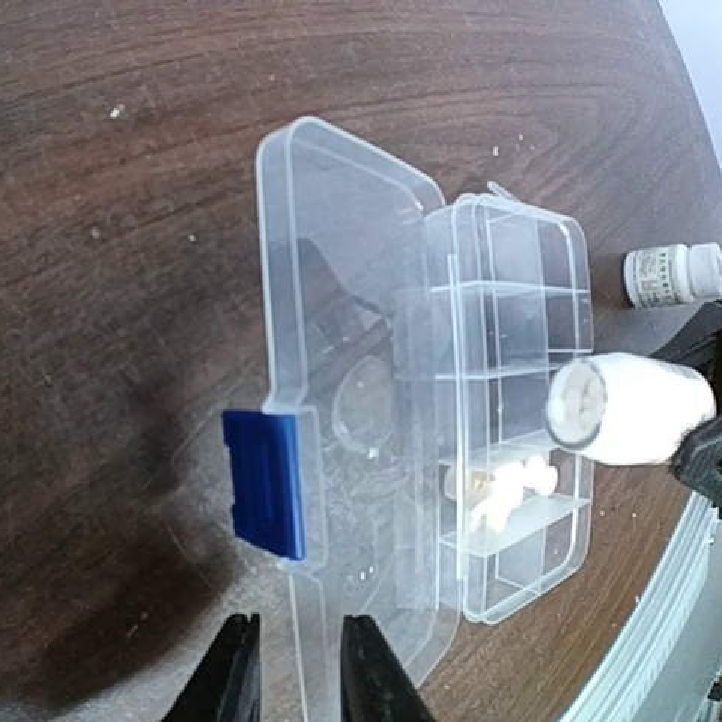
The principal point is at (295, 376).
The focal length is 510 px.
> Using the camera's axis convention (x right, y down, z forward), give the vector in cm that goes from the gripper's fingertips to the blue latch.
-0.7, -4.3, -1.1
